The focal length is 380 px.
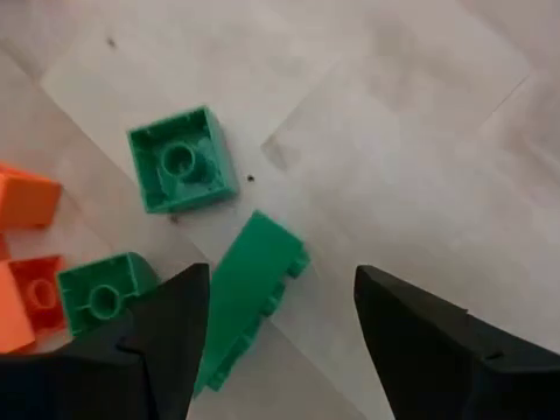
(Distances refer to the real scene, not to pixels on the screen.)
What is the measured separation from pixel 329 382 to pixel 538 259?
87 millimetres

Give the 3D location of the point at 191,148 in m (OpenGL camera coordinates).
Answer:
(-0.032, 0.022, -0.133)

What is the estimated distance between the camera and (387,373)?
89 millimetres

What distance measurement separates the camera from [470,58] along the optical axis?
0.15 meters

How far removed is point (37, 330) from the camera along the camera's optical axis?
136mm

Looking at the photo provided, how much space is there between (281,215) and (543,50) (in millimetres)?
112

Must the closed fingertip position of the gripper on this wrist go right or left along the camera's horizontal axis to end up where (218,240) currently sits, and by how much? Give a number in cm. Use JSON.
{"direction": "left", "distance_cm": 2.7}

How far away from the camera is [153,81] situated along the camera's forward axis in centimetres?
15.9

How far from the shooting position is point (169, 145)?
0.457 feet

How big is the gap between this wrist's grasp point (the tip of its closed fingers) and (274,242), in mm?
14

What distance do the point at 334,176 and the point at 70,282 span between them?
109 millimetres

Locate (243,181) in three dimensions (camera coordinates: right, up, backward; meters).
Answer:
(-0.015, 0.012, -0.153)

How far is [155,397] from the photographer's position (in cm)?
6.0

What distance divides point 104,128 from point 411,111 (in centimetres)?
12.7

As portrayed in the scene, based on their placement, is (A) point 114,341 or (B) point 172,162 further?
(B) point 172,162

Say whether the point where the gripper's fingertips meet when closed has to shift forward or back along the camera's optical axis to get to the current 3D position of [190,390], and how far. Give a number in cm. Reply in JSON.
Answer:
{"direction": "back", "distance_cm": 2.7}

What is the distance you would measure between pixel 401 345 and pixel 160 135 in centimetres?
10.7

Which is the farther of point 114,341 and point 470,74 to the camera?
point 470,74

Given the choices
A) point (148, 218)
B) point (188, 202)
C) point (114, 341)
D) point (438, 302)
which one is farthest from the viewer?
point (148, 218)

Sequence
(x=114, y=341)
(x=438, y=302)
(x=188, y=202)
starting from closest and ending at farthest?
(x=114, y=341) → (x=438, y=302) → (x=188, y=202)

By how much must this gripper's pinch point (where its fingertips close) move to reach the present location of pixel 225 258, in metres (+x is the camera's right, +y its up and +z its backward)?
(-0.020, 0.004, -0.011)

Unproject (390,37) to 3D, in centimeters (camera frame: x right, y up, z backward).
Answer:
(4.2, 6.7, -14.9)

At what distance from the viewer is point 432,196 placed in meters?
0.14

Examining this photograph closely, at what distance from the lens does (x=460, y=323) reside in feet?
0.24

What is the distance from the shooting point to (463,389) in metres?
0.06

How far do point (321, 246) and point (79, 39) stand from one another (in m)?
0.14
